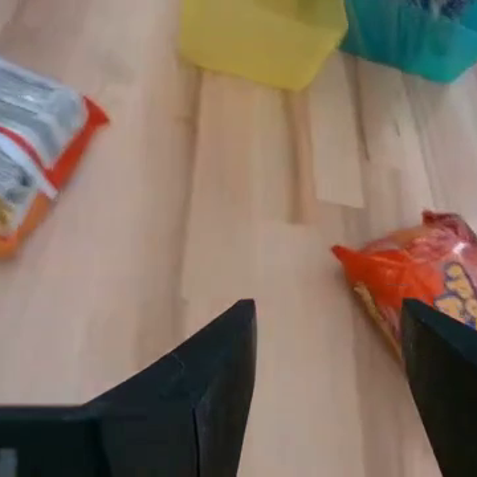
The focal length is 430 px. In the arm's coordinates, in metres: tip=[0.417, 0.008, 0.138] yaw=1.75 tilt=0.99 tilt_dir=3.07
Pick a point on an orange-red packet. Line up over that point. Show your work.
Orange-red packet: at (429, 264)
Spot straight below the gripper: (213, 420)
Offset right in the image ≈ 0.121 m
Offset up in the image ≈ 0.094 m
Image right, in the arm's axes = (cos(yaw), sin(yaw)) = (cos(1.75), sin(1.75)) = (-0.178, 0.984)
Image up, in the arm's axes = (-sin(yaw), cos(yaw)) = (-0.984, -0.178)
Move = offset right · image right + offset up · image up = 0.121 · (-0.178, 0.984) + 0.094 · (-0.984, -0.178) = (-0.114, 0.102) m
Goal = tip + move = (0.417, 0.008) + (-0.114, 0.102) = (0.303, 0.110) m
Length of the move = √((-0.114)² + 0.102²) = 0.153 m
Lined up already (within 0.02 m)? 0.153 ≥ 0.02, so no
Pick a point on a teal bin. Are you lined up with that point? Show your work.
Teal bin: at (411, 39)
Spot straight below the gripper: (213, 420)
Offset right in the image ≈ 0.146 m
Offset up in the image ≈ 0.347 m
Image right, in the arm's axes = (cos(yaw), sin(yaw)) = (cos(1.75), sin(1.75)) = (-0.178, 0.984)
Image up, in the arm's axes = (-sin(yaw), cos(yaw)) = (-0.984, -0.178)
Move = offset right · image right + offset up · image up = 0.146 · (-0.178, 0.984) + 0.347 · (-0.984, -0.178) = (-0.367, 0.082) m
Goal = tip + move = (0.417, 0.008) + (-0.367, 0.082) = (0.050, 0.090) m
Length of the move = √((-0.367)² + 0.082²) = 0.376 m
Lined up (within 0.02 m)? 0.376 ≥ 0.02, so no
